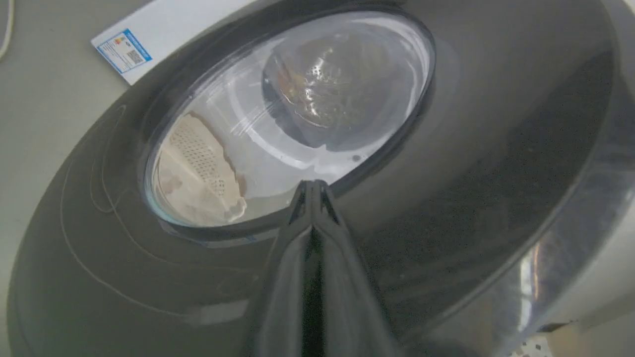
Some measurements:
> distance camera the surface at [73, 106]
About 18.0 inches.
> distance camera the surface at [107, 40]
About 20.2 inches.
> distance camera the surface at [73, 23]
About 18.2 inches.
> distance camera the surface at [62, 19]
About 17.5 inches.
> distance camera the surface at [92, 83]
About 19.3 inches.
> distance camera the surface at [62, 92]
About 17.4 inches.
